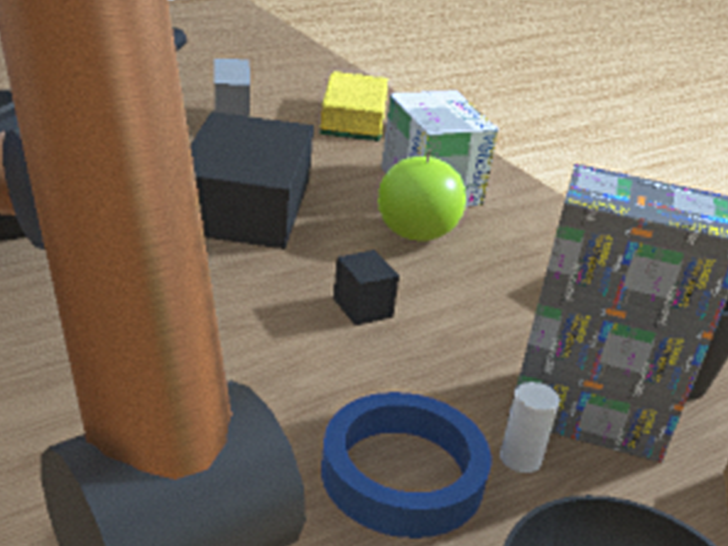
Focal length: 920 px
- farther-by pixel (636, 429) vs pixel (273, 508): 0.298m
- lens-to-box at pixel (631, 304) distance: 0.550m
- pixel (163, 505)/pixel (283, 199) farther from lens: pixel (283, 199)
